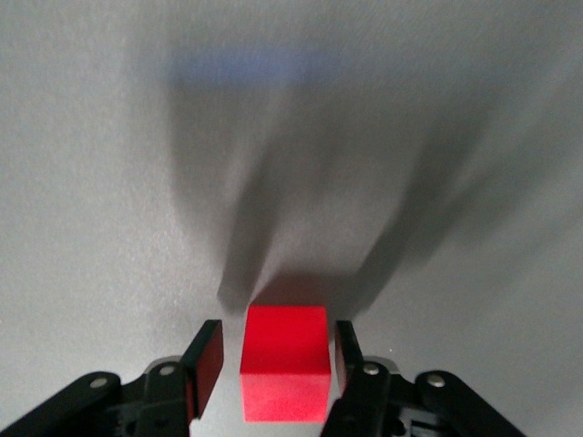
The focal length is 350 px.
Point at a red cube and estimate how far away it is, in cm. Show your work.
Location: (286, 357)
Endpoints: (241, 364), (329, 364)
Size in the image = 329 − 241 = 88 px
Physical size ≈ 3.2 cm
Depth = focal length × physical size ÷ size in the image = 350 × 3.2 ÷ 88 = 12.7 cm
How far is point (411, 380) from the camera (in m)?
0.19
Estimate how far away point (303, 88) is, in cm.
10.9
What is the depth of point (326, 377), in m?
0.13
